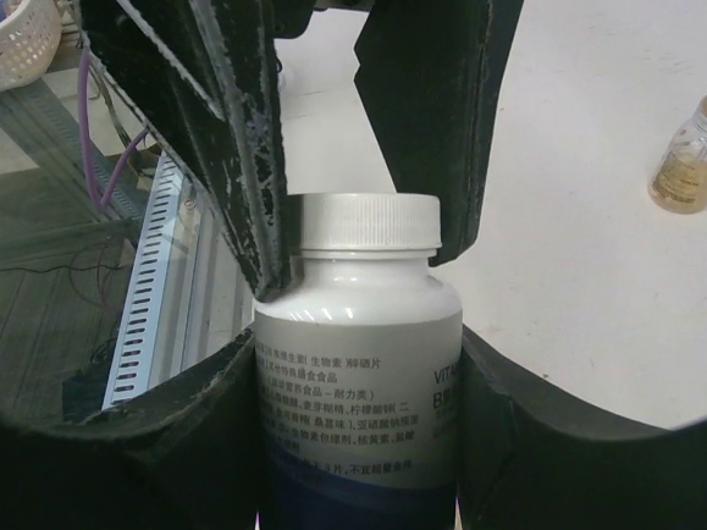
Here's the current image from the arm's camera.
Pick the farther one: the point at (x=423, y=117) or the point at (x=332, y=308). The point at (x=423, y=117).
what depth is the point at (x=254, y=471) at Roughly 0.113 metres.
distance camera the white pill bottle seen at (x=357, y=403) Roughly 0.095 metres.
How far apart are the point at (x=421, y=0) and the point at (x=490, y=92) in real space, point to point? Roughly 0.029 metres.
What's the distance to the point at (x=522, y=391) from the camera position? Roughly 0.087 metres.
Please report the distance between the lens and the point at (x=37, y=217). Roughly 1.377 metres.
